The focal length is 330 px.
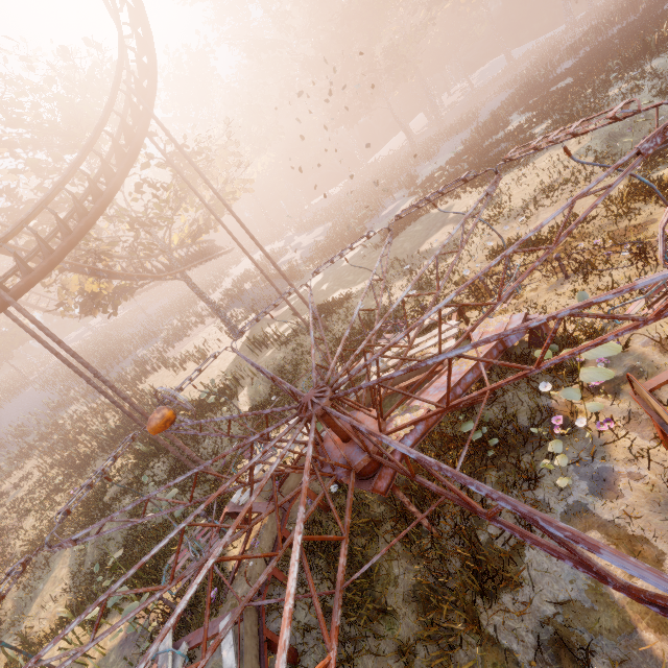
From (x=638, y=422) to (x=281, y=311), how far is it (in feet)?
74.8

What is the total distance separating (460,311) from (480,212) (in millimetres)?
4553

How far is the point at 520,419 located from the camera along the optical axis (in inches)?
249

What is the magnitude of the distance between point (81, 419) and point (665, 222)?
34.4 meters

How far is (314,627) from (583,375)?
6002 millimetres

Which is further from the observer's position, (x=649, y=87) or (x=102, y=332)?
(x=102, y=332)

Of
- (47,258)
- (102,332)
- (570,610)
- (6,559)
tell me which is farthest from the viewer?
(102,332)

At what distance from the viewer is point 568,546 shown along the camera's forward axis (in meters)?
1.54

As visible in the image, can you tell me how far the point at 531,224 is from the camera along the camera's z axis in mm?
12336

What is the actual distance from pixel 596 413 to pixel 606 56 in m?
28.6

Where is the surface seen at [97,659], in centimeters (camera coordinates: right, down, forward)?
(-635, 873, 897)

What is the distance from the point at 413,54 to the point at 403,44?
24.8 feet

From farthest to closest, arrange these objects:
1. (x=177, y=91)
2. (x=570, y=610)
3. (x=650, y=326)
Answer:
(x=177, y=91)
(x=650, y=326)
(x=570, y=610)

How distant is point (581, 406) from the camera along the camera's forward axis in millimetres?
5762

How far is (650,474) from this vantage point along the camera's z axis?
445 cm

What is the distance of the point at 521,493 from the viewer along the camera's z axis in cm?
527

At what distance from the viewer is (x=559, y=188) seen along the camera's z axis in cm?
1224

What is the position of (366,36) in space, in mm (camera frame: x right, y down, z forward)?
(4337, -39312, 44062)

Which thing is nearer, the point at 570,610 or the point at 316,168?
the point at 570,610

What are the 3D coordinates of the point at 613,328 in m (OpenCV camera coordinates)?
(5.13, -0.11, 6.14)

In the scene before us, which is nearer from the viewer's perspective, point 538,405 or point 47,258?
point 538,405

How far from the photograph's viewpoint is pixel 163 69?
149 ft

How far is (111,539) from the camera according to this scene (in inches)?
537
